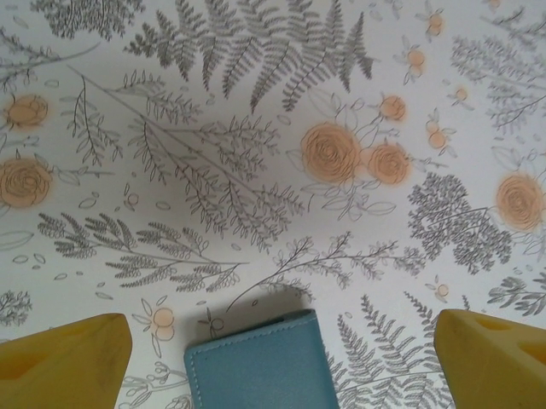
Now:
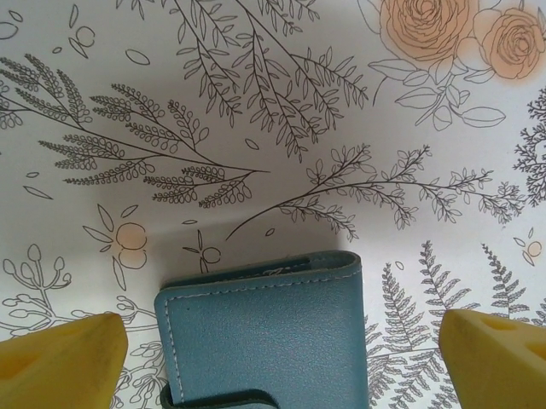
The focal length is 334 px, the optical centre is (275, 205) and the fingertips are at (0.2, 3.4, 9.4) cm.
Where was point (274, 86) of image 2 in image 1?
[245, 210]
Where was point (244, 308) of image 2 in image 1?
[242, 354]
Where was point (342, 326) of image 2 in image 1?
[310, 358]
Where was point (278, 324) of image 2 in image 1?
[266, 362]
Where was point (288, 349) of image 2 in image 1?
[276, 380]
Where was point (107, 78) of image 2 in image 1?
[146, 220]
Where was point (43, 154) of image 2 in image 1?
[108, 270]
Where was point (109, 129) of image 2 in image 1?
[147, 249]
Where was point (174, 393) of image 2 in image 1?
out of view
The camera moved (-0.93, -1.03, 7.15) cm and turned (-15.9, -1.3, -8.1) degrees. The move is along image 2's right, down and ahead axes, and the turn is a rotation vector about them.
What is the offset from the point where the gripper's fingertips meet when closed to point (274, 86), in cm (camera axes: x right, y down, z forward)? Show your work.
In image 1: (245, 210)
Lens distortion: small
Without the rotation = (245, 210) rotated by (15.9, 1.3, 8.1) degrees = (258, 112)
Disparity in y = 112 − 86 = 26 px
Pixels from centre = 112 − 205 = -93 px
Depth = (focal length × move down − pixels from centre × move ahead) / disparity = (334 × (-1.03) − (-93) × 7.15) / 26 = (-344.02 − (-664.95)) / 26 = 320.93 / 26 = 12.3 cm
Right of the camera = (x − centre x) × depth / focal length = (274 − 275) × 12.3 / 334 = 0.0 cm
Down from the camera = (y − centre y) × depth / focal length = (86 − 205) × 12.3 / 334 = -4.4 cm
From the fingertips = (right, down, depth) − fingertips = (0.0, -4.4, 12.3) − (0.2, 3.4, 9.4) = (-0.2, -7.8, 2.9) cm
If I closed now, would that point be between the fingertips? no
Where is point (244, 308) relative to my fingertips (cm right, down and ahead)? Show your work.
In image 1: (242, 354)
Lens distortion: small
Without the rotation = (242, 354) rotated by (15.9, 1.3, 8.1) degrees = (239, 248)
Disparity in y = 248 − 308 = -60 px
Pixels from centre = 248 − 205 = 43 px
Depth = (focal length × move down − pixels from centre × move ahead) / disparity = (334 × (-1.03) − 43 × 7.15) / (-60) = (-344.02 − 307.45) / (-60) = -651.47 / (-60) = 10.9 cm
Right of the camera = (x − centre x) × depth / focal length = (244 − 275) × 10.9 / 334 = -1.0 cm
Down from the camera = (y − centre y) × depth / focal length = (308 − 205) × 10.9 / 334 = 3.4 cm
From the fingertips = (right, down, depth) − fingertips = (-1.0, 3.4, 10.9) − (0.2, 3.4, 9.4) = (-1.2, 0.0, 1.5) cm
If I closed now, would that point be between the fingertips? maybe
